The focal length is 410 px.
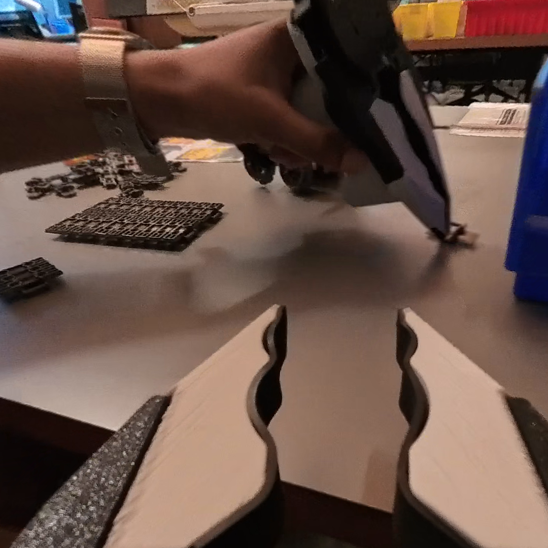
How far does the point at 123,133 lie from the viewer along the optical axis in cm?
27.8

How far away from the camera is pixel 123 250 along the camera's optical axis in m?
0.347

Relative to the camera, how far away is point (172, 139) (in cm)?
67.9

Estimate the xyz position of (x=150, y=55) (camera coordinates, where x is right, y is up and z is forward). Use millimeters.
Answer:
(-63, 115, 272)

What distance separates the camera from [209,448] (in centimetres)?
7.8

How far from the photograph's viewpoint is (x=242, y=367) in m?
0.103

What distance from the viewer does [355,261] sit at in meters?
0.283

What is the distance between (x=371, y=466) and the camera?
0.138 meters

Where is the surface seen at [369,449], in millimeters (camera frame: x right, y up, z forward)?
(37, -69, 144)

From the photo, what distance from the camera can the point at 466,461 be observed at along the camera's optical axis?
6.7cm

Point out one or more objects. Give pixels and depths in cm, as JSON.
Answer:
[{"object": "flat black tread assembly", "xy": [136, 221], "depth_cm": 37.2}, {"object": "smaller black block", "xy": [23, 277], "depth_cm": 30.5}]
